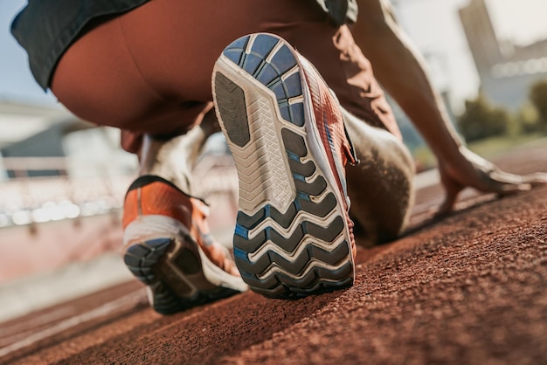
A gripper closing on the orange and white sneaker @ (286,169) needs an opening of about 11.3 centimeters.
